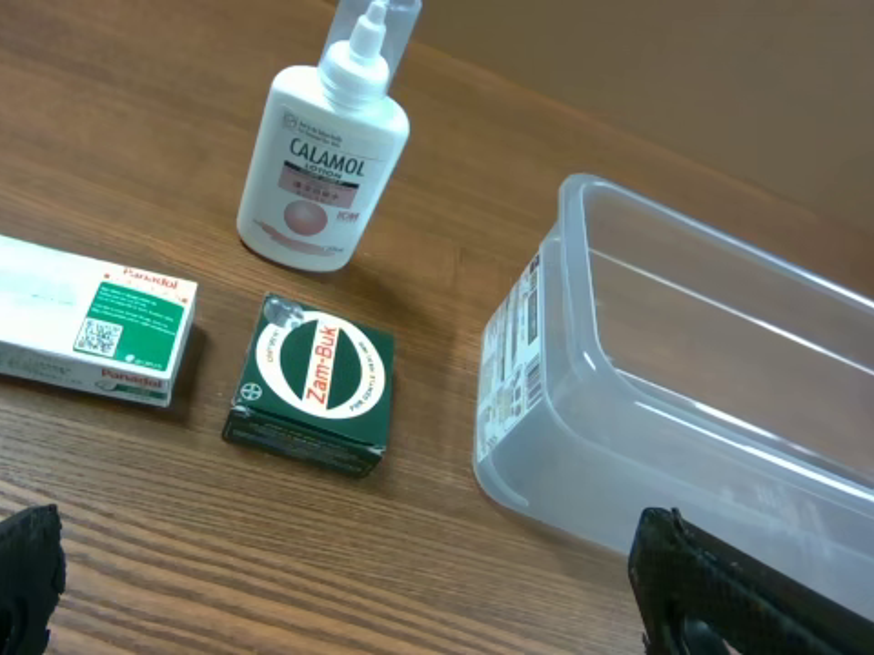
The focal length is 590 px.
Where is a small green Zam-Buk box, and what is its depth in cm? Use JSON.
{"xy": [310, 401], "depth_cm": 23.0}
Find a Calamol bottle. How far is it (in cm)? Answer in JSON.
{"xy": [335, 128], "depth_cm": 24.4}
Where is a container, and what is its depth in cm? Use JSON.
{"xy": [707, 390], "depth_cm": 33.8}
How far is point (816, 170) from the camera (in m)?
0.587
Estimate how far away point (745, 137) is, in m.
0.575
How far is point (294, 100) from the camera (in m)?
0.241
